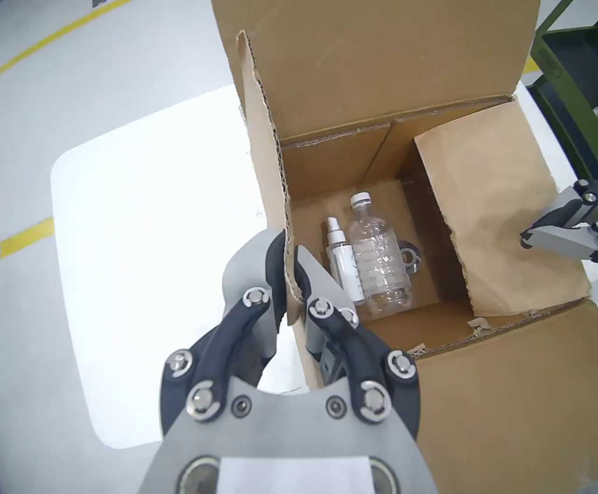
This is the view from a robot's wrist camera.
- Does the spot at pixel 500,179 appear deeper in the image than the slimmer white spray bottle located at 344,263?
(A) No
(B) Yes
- A
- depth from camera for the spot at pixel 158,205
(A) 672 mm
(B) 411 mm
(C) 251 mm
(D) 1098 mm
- B
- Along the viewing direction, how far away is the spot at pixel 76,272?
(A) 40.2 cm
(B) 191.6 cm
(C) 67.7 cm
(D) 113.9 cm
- A
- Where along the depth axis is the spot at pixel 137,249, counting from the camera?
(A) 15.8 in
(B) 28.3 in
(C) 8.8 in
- A
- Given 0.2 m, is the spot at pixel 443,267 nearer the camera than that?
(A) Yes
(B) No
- B
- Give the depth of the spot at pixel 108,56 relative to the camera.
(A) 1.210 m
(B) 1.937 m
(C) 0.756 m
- A
